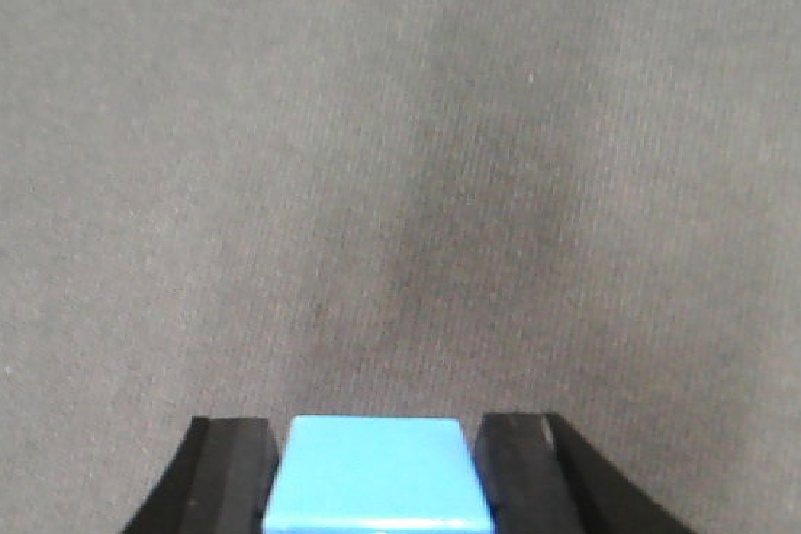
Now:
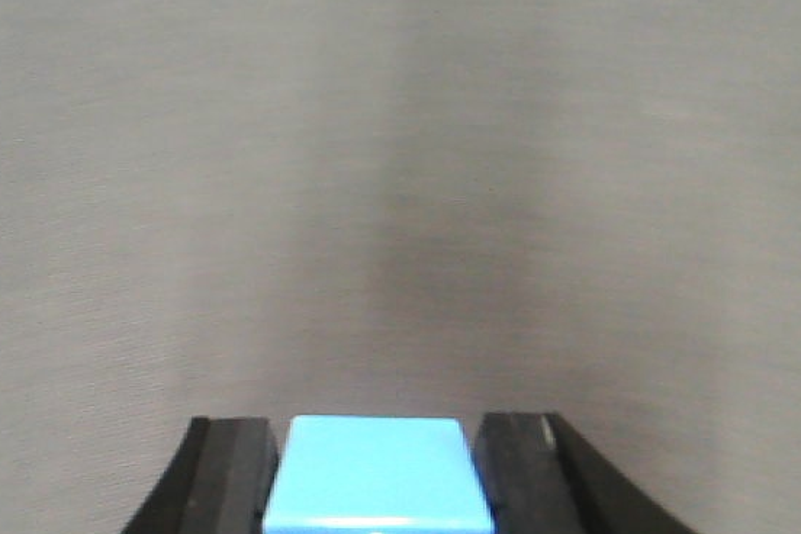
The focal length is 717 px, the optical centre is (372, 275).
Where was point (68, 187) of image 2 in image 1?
[233, 103]
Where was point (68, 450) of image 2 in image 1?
[214, 365]
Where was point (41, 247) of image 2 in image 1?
[201, 160]
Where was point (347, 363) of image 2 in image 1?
[501, 312]
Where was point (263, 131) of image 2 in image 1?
[435, 65]
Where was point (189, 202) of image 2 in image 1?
[353, 130]
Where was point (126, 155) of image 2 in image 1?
[294, 76]
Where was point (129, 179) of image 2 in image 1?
[295, 100]
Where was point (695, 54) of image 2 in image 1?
out of view
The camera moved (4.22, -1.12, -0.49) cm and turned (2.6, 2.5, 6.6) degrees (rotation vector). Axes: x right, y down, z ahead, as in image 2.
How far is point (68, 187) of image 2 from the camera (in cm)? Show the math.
In image 1: (233, 103)
Lens distortion: small
Without the rotation = (233, 103) rotated by (-2.6, -2.5, -6.6) degrees = (185, 154)
Disparity in x = 185 - 68 = 117 px
Pixels from centre = 185 - 372 = -187 px
Depth = (focal length * move right - pixels from centre * move ahead) / disparity = (717 * 4.22 - (-187) * (-0.49)) / 117 = (3025.74 - 91.63) / 117 = 2934.11 / 117 = 25.1 cm
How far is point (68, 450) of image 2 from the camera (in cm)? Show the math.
In image 1: (214, 365)
Lens distortion: small
Without the rotation = (214, 365) rotated by (-2.6, -2.5, -6.6) degrees = (193, 419)
Disparity in x = 193 - 68 = 125 px
Pixels from centre = 193 - 372 = -179 px
Depth = (focal length * move right - pixels from centre * move ahead) / disparity = (717 * 4.22 - (-179) * (-0.49)) / 125 = (3025.74 - 87.71) / 125 = 2938.03 / 125 = 23.5 cm
